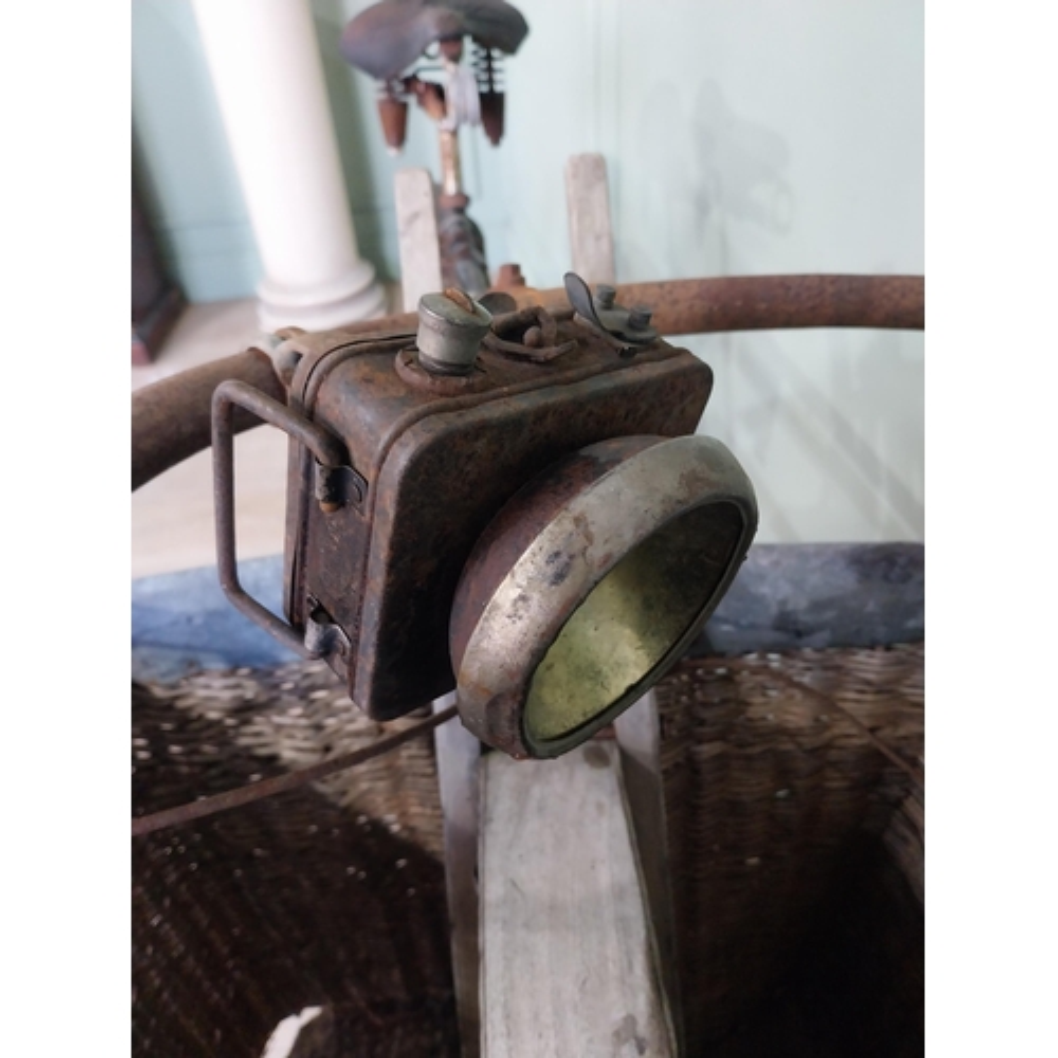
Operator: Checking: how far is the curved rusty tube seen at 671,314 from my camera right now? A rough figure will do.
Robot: Its depth is about 57 cm.
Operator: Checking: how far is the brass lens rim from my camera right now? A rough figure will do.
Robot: Its depth is about 33 cm.
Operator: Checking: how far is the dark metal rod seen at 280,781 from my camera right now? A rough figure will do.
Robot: Its depth is about 52 cm.
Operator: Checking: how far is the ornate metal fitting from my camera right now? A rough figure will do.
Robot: Its depth is about 38 cm.
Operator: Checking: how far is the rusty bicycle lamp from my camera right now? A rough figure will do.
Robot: Its depth is about 36 cm.
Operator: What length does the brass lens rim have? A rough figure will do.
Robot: Probably 11 cm.
